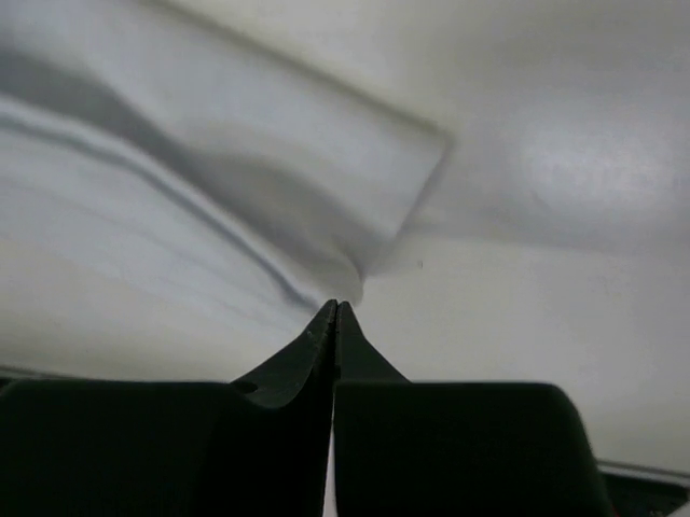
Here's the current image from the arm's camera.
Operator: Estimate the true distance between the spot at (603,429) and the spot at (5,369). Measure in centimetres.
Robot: Estimated: 54.2 centimeters.
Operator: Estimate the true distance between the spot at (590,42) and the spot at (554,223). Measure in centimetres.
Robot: Estimated: 8.5 centimeters.
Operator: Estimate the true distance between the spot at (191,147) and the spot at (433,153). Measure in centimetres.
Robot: Estimated: 12.1 centimeters.
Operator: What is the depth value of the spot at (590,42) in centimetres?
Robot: 16.1 centimeters from the camera.
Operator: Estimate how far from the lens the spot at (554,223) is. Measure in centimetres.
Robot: Around 21.4 centimeters.
